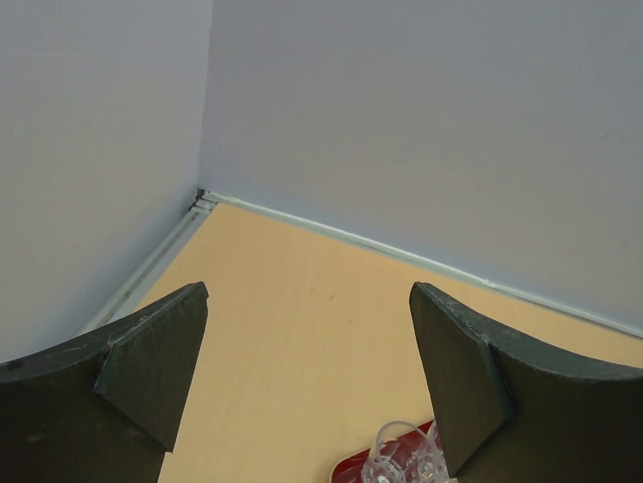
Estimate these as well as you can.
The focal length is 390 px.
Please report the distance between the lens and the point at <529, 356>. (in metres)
0.076 m, roughly.
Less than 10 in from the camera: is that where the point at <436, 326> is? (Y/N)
Y.
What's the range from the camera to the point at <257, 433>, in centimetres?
Estimated at 42.8 cm.
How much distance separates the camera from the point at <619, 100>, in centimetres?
Looks like 56.9 cm.
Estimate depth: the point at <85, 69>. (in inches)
Estimated at 14.7 in.
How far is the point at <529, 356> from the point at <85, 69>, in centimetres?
Around 44.5 cm, point to point.
